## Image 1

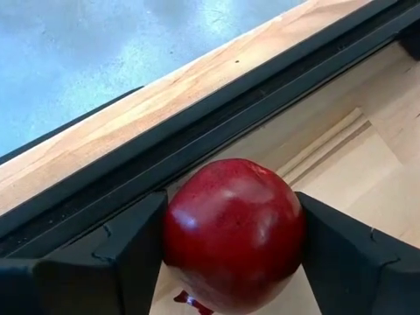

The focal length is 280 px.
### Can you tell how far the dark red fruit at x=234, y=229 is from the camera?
8.1 cm.

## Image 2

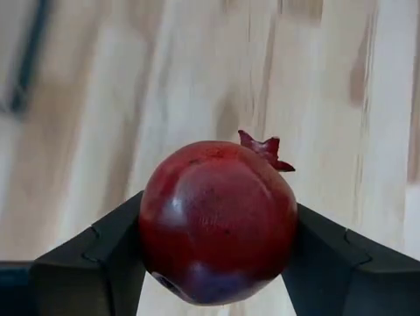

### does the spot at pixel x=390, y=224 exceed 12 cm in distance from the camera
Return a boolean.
True

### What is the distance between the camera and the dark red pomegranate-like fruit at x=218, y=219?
7.2 cm.

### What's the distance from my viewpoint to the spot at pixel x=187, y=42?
22.6 cm.

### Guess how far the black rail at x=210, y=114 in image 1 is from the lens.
11.5 cm.

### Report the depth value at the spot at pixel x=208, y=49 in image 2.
22.9 cm.

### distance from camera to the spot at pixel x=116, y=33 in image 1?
104.6 cm.

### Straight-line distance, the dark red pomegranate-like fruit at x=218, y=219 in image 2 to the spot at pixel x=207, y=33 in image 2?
19.6 cm.

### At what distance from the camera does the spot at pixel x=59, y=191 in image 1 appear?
9.8 cm.

